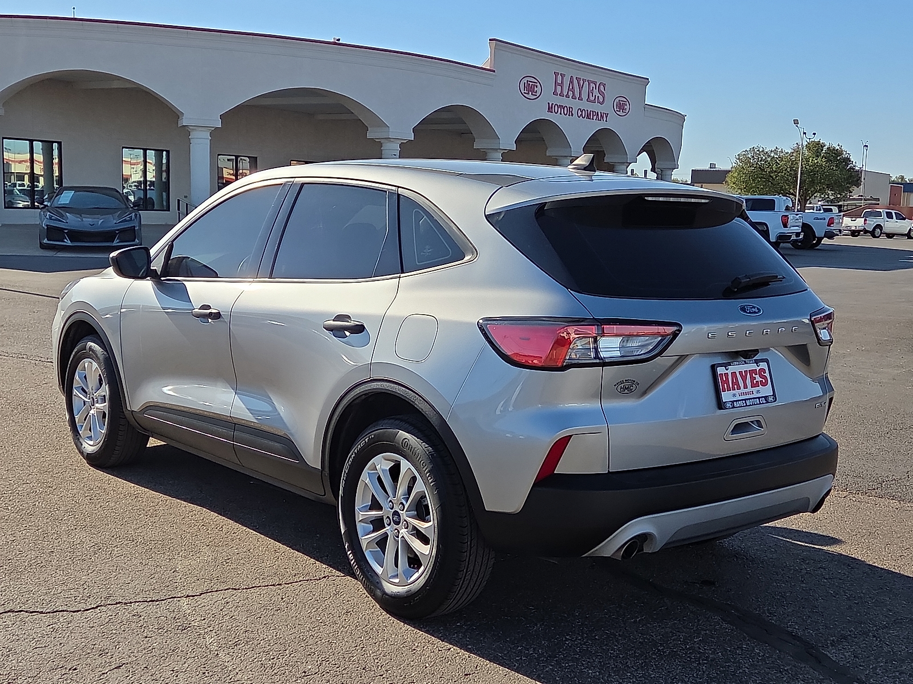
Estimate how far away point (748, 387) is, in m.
3.77
